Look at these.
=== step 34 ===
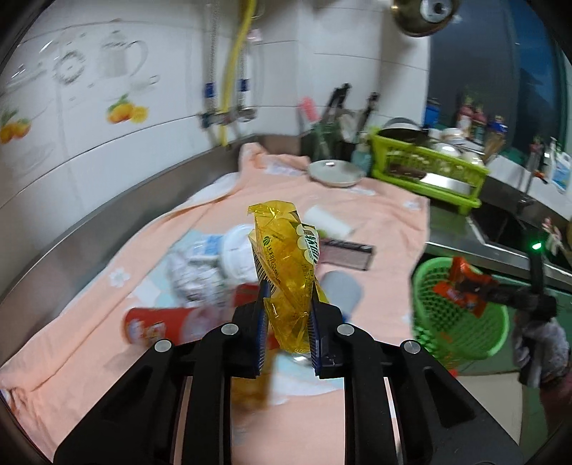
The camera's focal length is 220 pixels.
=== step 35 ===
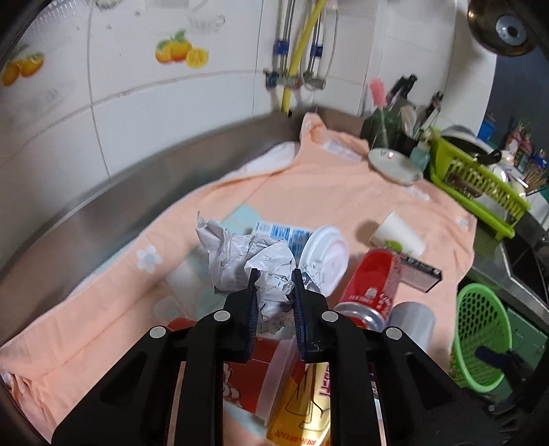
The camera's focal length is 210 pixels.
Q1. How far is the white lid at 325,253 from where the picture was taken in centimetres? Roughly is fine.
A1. 22 centimeters, roughly.

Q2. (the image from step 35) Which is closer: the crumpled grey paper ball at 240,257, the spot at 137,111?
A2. Pretty sure it's the crumpled grey paper ball at 240,257.

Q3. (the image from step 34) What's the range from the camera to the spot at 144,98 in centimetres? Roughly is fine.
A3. Its depth is about 31 centimeters.

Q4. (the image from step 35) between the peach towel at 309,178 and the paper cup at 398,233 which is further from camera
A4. The peach towel is further.

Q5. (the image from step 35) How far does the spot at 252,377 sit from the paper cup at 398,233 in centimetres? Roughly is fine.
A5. About 28 centimeters.

